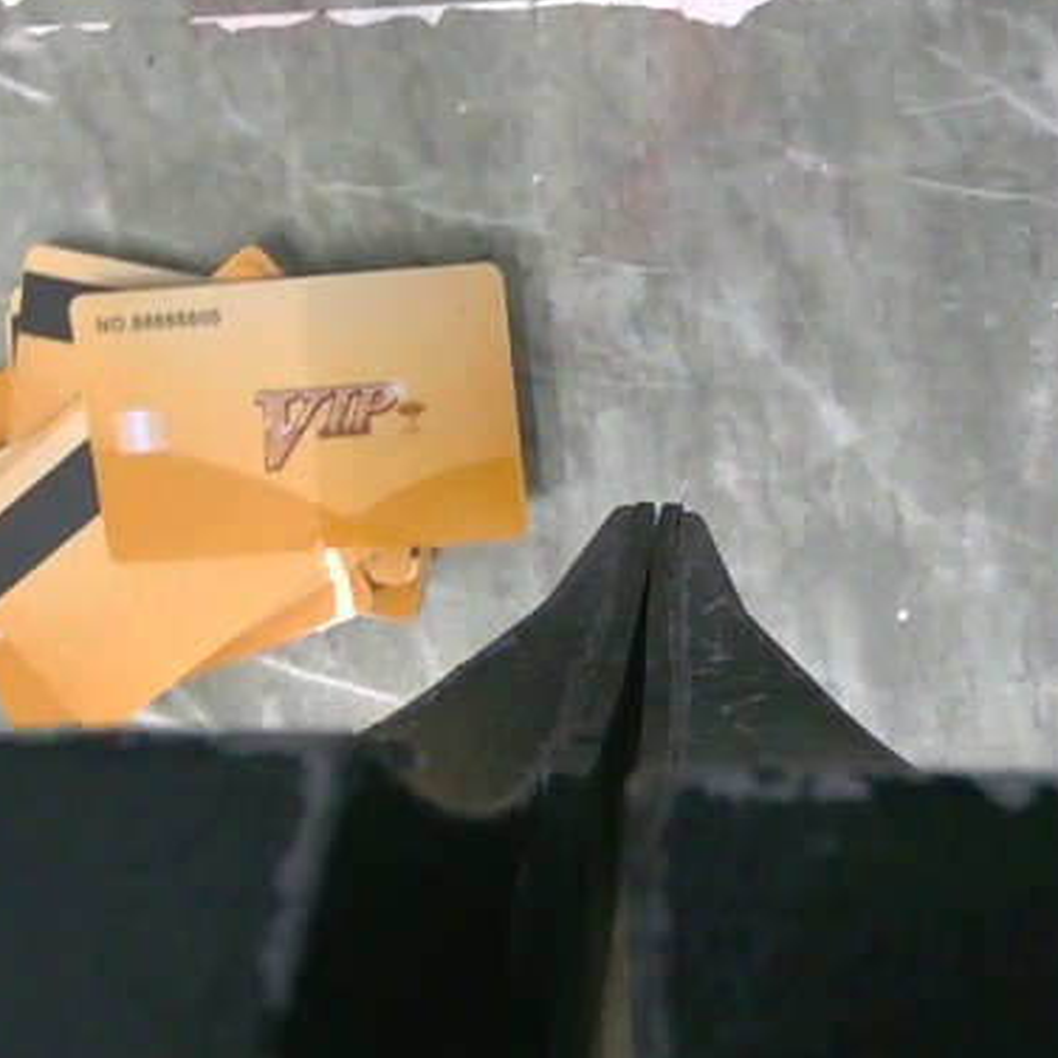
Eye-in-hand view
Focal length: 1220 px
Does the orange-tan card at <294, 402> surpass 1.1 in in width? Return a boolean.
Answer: true
